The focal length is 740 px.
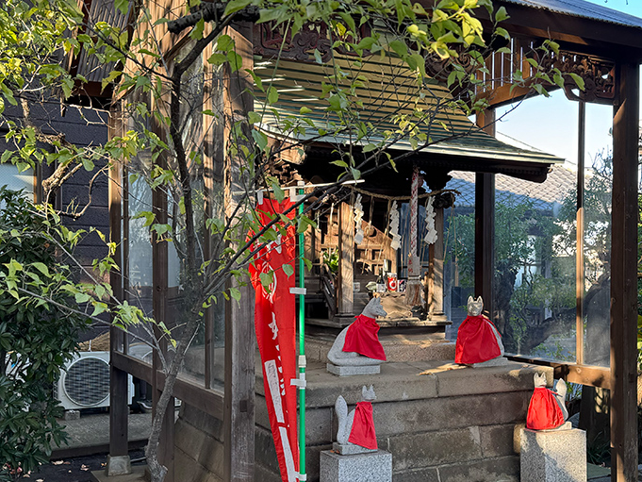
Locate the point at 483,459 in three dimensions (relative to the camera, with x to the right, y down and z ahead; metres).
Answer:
(1.55, 2.09, 6.85)

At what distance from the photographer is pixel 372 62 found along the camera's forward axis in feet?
30.0

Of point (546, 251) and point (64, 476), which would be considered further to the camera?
point (64, 476)

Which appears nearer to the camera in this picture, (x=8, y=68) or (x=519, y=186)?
(x=8, y=68)

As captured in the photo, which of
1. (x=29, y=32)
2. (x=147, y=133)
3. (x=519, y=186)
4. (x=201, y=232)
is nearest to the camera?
(x=147, y=133)

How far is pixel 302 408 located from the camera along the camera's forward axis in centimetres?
520

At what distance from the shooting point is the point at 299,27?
9.47 ft

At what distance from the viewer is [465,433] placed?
22.5 feet

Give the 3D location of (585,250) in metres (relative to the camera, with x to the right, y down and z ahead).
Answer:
(2.79, 0.10, 7.54)

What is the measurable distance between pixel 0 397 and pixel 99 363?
4.80m

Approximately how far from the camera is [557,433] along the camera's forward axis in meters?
6.54

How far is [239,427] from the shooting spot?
5.58 metres

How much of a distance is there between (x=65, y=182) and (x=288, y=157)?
7194mm

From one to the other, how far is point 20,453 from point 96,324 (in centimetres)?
513

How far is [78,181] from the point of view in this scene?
43.3ft

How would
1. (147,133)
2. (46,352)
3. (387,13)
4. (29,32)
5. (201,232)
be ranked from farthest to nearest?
(46,352)
(201,232)
(29,32)
(147,133)
(387,13)

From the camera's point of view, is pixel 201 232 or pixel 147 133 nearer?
pixel 147 133

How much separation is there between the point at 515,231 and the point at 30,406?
6086 mm

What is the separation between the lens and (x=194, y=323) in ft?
12.9

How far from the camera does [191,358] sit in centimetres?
742

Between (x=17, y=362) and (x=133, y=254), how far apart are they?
1929 mm

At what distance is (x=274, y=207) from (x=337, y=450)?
2.25 meters

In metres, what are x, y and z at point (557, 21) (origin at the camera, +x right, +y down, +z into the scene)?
(2.15, -1.99, 6.58)
